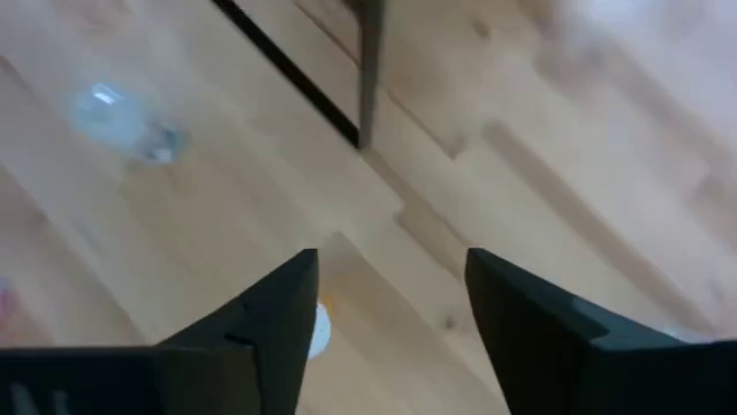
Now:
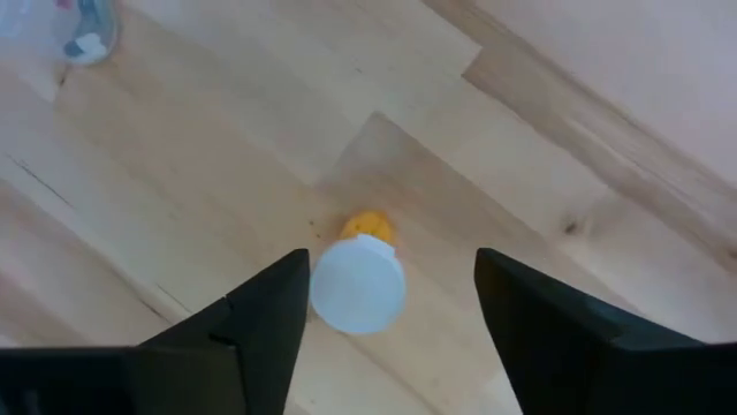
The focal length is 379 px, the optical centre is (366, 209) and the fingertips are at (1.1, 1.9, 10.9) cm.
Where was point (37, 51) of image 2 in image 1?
[119, 149]
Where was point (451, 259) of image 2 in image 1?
[375, 340]
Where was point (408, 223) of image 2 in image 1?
[348, 309]
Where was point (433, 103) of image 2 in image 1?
[373, 230]
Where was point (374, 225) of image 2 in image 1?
[326, 306]
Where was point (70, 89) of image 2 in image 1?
[134, 176]
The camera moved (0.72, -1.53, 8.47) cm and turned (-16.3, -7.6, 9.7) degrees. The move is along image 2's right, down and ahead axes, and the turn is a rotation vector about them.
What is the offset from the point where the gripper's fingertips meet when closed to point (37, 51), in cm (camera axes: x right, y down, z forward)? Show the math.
In image 1: (119, 149)
Lens distortion: small
With the camera's turn undone = (119, 149) rotated by (16.3, 7.6, -9.7) degrees = (156, 80)
Parallax in x = 156 − 37 = 119 px
Pixels from centre = 156 − 366 = -210 px
Depth = (focal length × move right − pixels from centre × move ahead) / parallax = (379 × 0.72 − (-210) × 8.47) / 119 = (272.88 − (-1778.7)) / 119 = 2051.58 / 119 = 17.2 cm
Right of the camera ≈ -15.2 cm
Down from the camera ≈ -7.3 cm
Offset = (right, down, depth) − fingertips = (-15.2, -7.3, 17.2) − (1.1, 1.9, 10.9) = (-16.3, -9.2, 6.3) cm
Between the fingers? no
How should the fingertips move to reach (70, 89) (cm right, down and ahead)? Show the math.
In image 1: (134, 176)
Lens distortion: small
With the camera's turn undone = (134, 176) rotated by (16.3, 7.6, -9.7) degrees = (178, 104)
Parallax in x = 178 − 70 = 108 px
Pixels from centre = 178 − 366 = -188 px
Depth = (focal length × move right − pixels from centre × move ahead) / parallax = (379 × 0.72 − (-188) × 8.47) / 108 = (272.88 − (-1592.36)) / 108 = 1865.24 / 108 = 17.3 cm
Right of the camera ≈ -13.7 cm
Down from the camera ≈ -5.5 cm
Offset = (right, down, depth) − fingertips = (-13.7, -5.5, 17.3) − (1.1, 1.9, 10.9) = (-14.8, -7.4, 6.4) cm
Between the fingers? no
